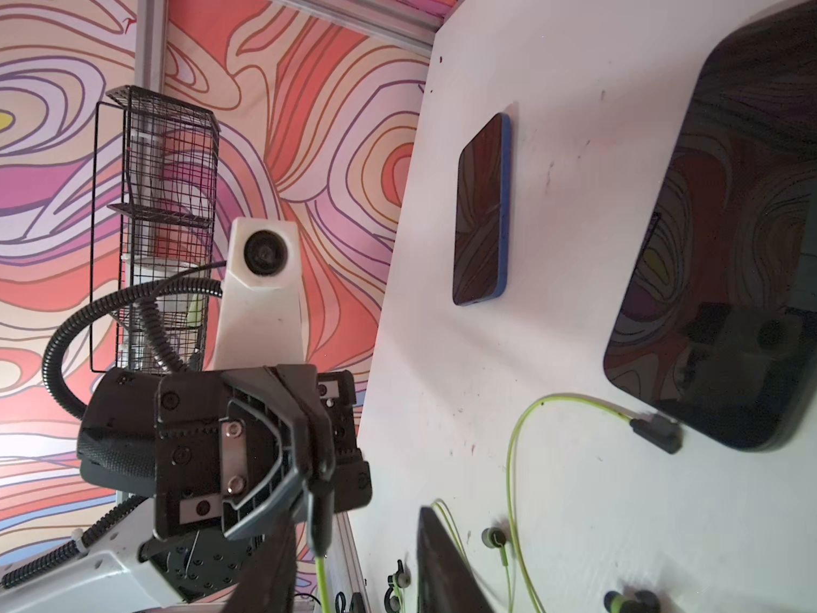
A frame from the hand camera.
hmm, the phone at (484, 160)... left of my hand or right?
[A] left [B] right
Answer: B
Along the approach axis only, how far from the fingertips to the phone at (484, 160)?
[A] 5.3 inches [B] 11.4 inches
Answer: B
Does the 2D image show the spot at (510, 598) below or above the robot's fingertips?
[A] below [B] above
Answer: A
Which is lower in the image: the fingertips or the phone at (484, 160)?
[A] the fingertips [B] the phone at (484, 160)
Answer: A
